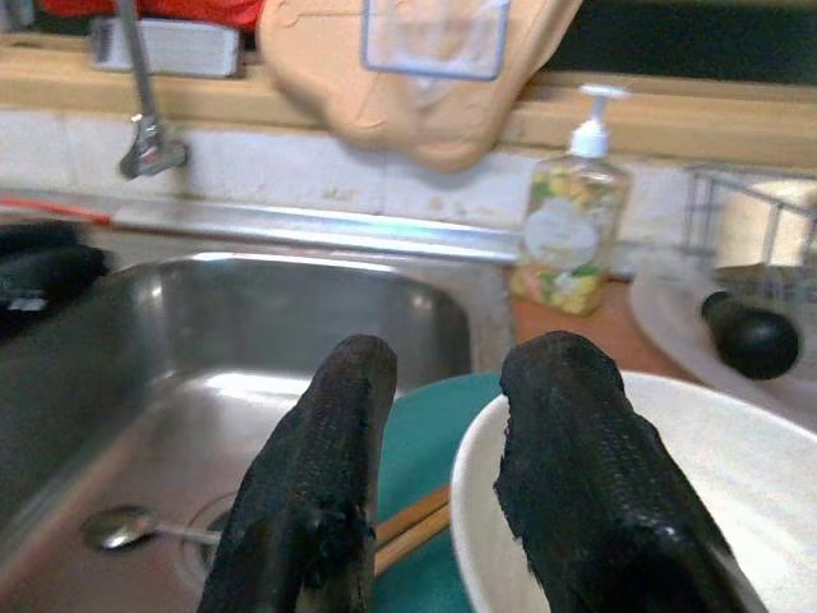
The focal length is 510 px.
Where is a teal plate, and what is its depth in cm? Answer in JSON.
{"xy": [429, 420], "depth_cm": 23.6}
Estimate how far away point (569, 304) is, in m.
0.44
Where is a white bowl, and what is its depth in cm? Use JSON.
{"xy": [747, 460], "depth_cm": 19.7}
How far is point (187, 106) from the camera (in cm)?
56.7
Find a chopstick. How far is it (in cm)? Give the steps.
Location: (410, 529)
Opposite edges: (399, 512), (421, 544)
Span in the image = √((421 - 399)² + (544 - 512)²) = 39 px
True span ≈ 1.2 cm
Distance from the camera = focal length × true span / span in the image = 510 × 1.2 / 39 = 15.7 cm
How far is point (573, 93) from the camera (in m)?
0.54
